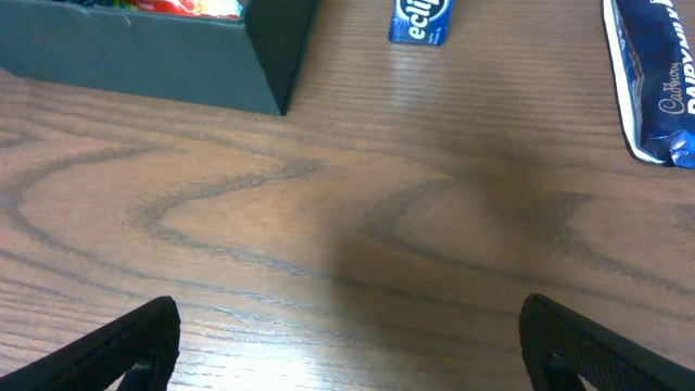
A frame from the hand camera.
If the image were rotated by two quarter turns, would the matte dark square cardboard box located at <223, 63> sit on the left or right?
Right
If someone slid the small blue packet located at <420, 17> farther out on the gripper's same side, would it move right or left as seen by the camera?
Right
